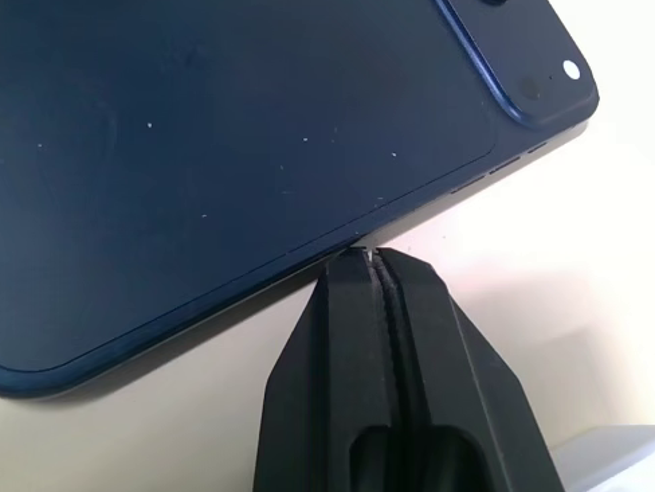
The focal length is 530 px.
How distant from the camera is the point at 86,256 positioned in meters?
0.078

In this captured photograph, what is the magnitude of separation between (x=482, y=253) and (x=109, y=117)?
0.269ft

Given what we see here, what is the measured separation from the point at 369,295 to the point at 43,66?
65 millimetres

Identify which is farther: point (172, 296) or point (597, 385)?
point (597, 385)

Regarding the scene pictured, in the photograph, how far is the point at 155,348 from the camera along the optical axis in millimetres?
86

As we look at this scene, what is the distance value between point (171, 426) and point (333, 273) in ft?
0.118

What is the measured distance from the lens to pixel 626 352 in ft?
0.417

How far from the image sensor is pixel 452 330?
0.229 ft

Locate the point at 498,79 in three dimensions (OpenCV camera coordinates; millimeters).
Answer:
(41, -40, 125)

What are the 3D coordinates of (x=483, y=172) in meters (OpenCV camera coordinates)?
(0.033, -0.016, 0.113)

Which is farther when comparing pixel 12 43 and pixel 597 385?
pixel 597 385

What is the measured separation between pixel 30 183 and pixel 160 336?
3.0cm

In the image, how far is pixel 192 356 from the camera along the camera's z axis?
8.8 centimetres

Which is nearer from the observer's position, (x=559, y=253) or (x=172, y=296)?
(x=172, y=296)

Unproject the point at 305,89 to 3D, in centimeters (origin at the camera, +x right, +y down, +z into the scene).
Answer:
(-0.4, -3.0, 10.0)

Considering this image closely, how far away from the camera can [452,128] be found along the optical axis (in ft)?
0.369

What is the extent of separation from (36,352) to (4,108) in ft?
0.128

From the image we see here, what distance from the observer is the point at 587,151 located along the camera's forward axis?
145 mm

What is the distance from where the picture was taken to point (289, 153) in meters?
0.095

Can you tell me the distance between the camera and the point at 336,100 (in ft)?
0.334
